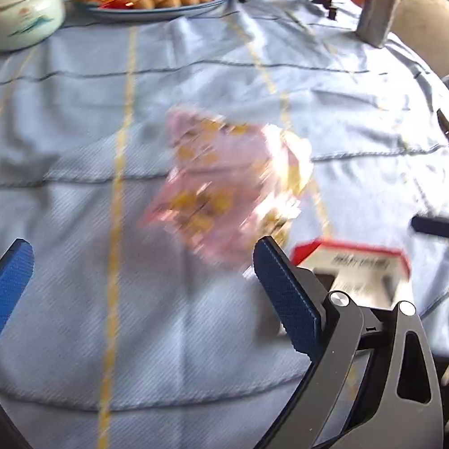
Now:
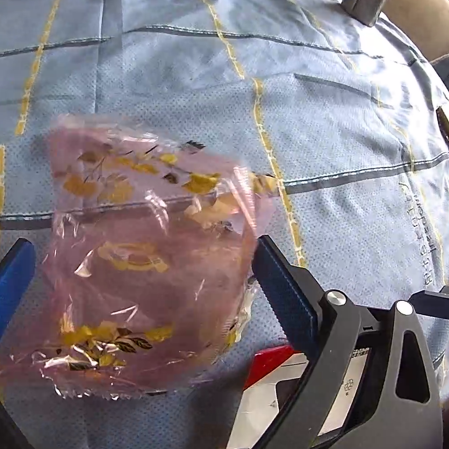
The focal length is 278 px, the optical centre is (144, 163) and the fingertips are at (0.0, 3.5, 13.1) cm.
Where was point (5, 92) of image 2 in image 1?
[111, 100]
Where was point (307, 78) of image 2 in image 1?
[321, 92]
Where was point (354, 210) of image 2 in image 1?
[357, 177]
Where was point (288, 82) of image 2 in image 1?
[306, 95]
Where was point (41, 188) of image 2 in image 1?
[150, 157]
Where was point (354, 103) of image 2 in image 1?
[357, 108]
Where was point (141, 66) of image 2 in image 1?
[205, 86]
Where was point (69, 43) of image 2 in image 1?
[152, 70]
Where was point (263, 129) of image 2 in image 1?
[290, 125]
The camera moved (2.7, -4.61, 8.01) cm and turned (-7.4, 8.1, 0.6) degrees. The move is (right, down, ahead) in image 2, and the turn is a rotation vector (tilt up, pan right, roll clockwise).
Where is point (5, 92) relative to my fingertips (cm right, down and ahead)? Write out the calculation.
Match in image 1: (111, 100)
Lens distortion: too large to triangulate
Depth ≈ 17.4 cm
Right of the camera ≈ -9.8 cm
Down from the camera ≈ -5.0 cm
From the fingertips = (right, down, depth) - fingertips = (-9.8, -5.0, 17.4) - (0.0, 3.5, 13.1) = (-9.8, -8.5, 4.3) cm
Is that point where the fingertips would close? no
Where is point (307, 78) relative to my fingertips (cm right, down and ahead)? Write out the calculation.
Match in image 1: (321, 92)
Lens distortion: too large to triangulate
Depth ≈ 18.5 cm
Right of the camera ≈ 13.0 cm
Down from the camera ≈ -6.8 cm
From the fingertips = (right, down, depth) - fingertips = (13.0, -6.8, 18.5) - (0.0, 3.5, 13.1) = (13.0, -10.3, 5.4) cm
Is that point where the fingertips would close? no
